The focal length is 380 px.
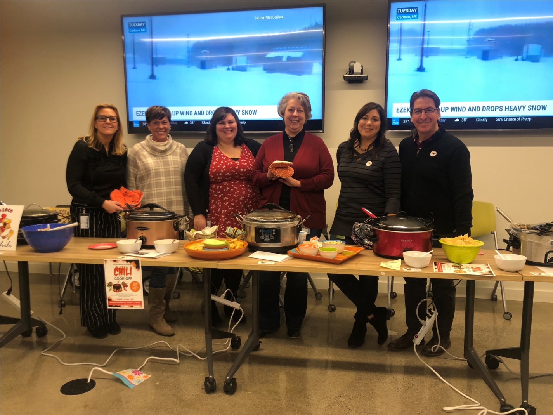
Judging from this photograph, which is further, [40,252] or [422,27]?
[422,27]

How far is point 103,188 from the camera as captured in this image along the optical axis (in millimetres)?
2625

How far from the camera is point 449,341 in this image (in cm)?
254

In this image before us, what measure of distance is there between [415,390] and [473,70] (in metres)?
2.69

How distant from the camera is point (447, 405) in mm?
1948

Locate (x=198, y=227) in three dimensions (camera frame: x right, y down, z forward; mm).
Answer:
(-567, 147, 2756)

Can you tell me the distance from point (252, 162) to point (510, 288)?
2.74 meters

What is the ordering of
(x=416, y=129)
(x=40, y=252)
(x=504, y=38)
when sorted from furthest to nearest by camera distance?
(x=504, y=38), (x=416, y=129), (x=40, y=252)

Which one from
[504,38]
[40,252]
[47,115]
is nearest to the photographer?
[40,252]

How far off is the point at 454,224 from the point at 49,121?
417 cm

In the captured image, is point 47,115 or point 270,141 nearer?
point 270,141

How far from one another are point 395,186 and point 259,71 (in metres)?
1.96

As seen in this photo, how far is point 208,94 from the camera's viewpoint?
148 inches

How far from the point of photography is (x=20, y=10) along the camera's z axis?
402 centimetres

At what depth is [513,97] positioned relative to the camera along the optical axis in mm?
3250

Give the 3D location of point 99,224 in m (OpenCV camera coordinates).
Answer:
(-1.25, 0.12, 2.65)

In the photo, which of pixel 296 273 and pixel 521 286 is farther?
pixel 521 286

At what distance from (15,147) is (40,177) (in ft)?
1.42

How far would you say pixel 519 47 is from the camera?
3.18 metres

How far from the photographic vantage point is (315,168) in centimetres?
256

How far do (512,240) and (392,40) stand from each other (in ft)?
7.27

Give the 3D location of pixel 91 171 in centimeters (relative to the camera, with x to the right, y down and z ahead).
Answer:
(-127, -25, 258)

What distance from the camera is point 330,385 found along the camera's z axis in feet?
6.94
